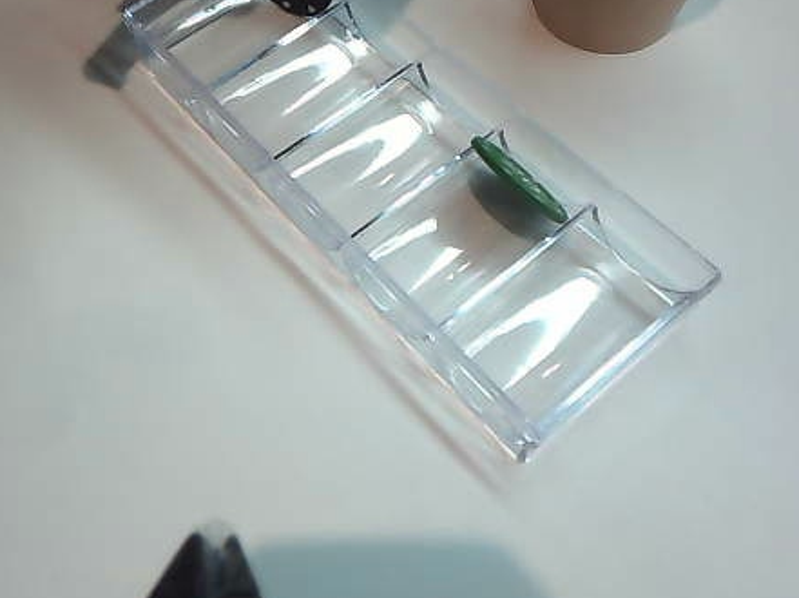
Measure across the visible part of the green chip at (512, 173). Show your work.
True size ≈ 3.9 cm
Endpoints: (474, 138), (564, 221)
Apparent size = sqrt((564 - 474)^2 + (221 - 138)^2) = 122 px
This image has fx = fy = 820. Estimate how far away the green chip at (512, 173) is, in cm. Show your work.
Depth = focal length * true size / apparent size = 820 * 3.9 / 122 = 26.2 cm
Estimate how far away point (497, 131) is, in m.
0.297
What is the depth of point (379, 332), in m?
0.261
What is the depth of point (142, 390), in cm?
25.7
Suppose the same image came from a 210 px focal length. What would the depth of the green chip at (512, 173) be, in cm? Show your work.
Depth = focal length * true size / apparent size = 210 * 3.9 / 122 = 6.7 cm
